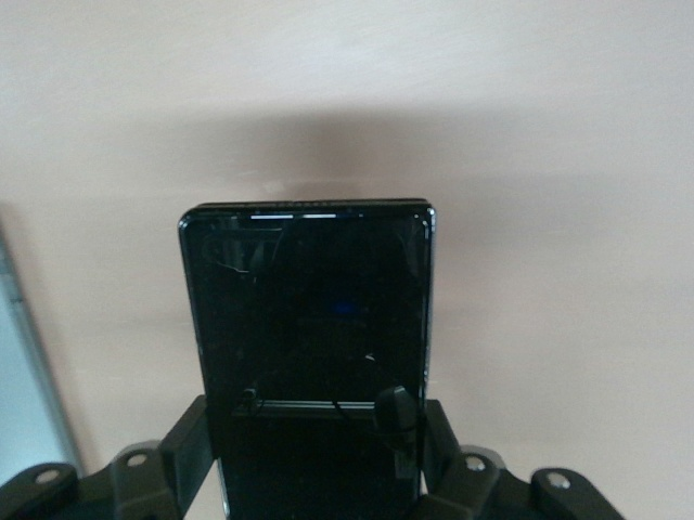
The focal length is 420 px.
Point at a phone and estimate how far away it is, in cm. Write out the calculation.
Location: (309, 293)
Edges: (201, 359), (427, 359)
Size in pixels = 427 - 201 = 226 px
Actual size: about 7.0 cm
Depth = focal length * actual size / size in pixels = 420 * 7.0 / 226 = 13.0 cm
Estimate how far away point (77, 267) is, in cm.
21.3
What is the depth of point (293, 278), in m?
0.120
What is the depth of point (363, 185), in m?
0.193
